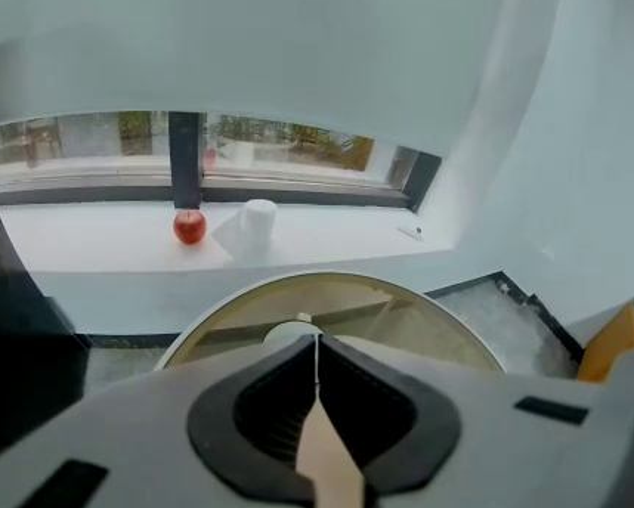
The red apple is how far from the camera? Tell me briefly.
Close to 481 millimeters.
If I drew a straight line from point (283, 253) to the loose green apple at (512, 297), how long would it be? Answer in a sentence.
I can't answer that: there isn't a loose green apple in the photo.
